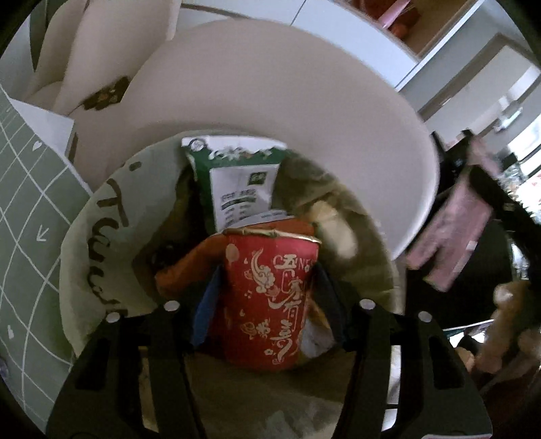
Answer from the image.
Distance between pixel (239, 247) and pixel (428, 164) please
Answer in cm. -> 22.9 cm
What's the 3D distance pixel (224, 292) to pixel (245, 126) (cm)? -> 12.5 cm
Has pixel (303, 125) got more than 40 cm of space between it and the camera? Return a boolean. -> false
Find the distance between pixel (328, 64) and pixel (303, 125). Answer in cm. -> 6.0 cm
From where this photo was taken, how far away is pixel (328, 64) (cm)? -> 13.2 cm
Checking: how far is pixel (225, 101) from my camera right now (cm)? -> 13.8 cm
Depth of pixel (428, 164) minus depth of pixel (224, 292) (cm)? -> 7.3 cm
How much distance separates the camera from pixel (239, 247) (cm)? -> 10.6 cm
